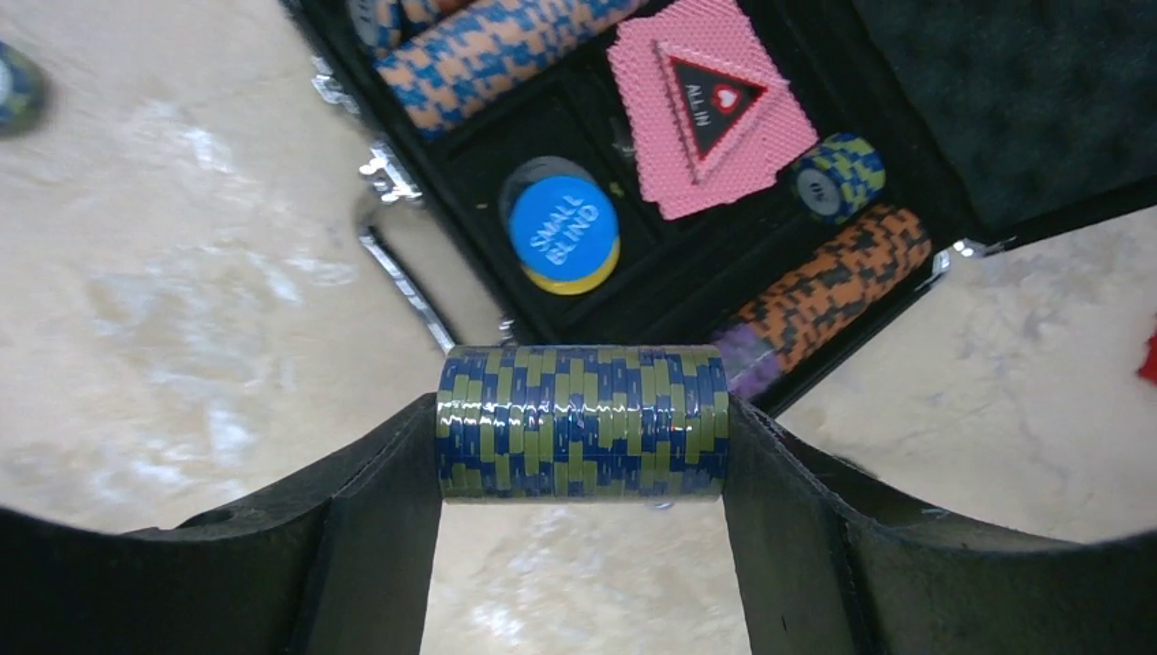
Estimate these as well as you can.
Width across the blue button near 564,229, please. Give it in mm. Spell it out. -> fifty-one millimetres
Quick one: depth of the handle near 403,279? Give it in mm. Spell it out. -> two hundred eighty millimetres
